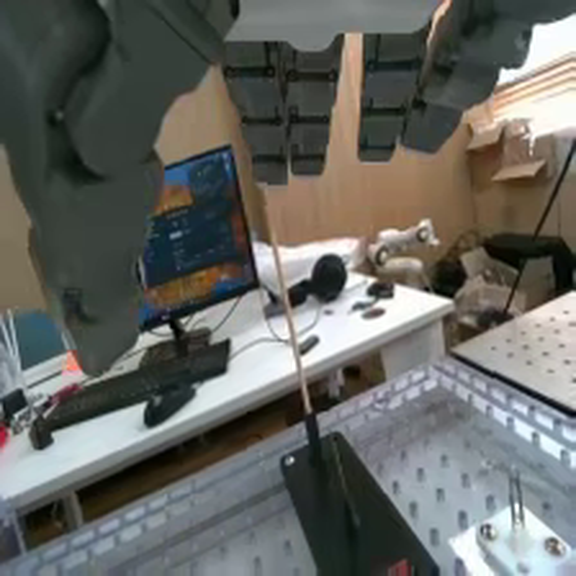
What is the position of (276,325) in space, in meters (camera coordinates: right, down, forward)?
(-0.043, 0.082, 0.990)

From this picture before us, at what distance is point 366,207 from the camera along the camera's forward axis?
2.786 m

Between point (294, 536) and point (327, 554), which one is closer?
point (327, 554)

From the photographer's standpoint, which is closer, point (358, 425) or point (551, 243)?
point (358, 425)

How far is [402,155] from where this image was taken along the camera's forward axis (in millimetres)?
2845

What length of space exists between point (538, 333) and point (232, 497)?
1.320 ft

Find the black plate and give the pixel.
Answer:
(338, 515)

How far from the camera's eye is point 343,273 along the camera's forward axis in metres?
1.034

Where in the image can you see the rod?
(289, 322)

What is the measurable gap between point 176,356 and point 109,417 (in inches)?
8.46

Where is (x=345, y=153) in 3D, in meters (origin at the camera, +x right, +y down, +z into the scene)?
(0.412, -0.768, 2.688)

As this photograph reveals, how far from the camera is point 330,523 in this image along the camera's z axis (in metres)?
0.271

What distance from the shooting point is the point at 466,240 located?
3122 mm

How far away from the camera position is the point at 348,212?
273.9cm

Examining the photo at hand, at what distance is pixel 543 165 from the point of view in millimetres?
2531

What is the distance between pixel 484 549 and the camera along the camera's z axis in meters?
0.227

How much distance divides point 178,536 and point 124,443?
0.389m

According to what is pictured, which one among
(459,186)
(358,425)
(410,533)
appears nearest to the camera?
(410,533)

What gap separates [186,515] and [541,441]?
1.055 ft
